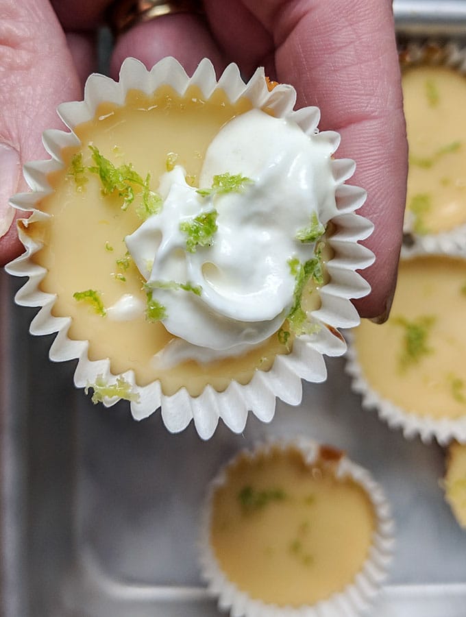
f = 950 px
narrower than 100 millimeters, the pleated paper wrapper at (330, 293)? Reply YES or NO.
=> YES
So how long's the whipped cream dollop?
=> 44 millimeters
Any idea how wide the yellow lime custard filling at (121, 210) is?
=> 53 millimeters
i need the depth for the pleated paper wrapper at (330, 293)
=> 170 millimeters
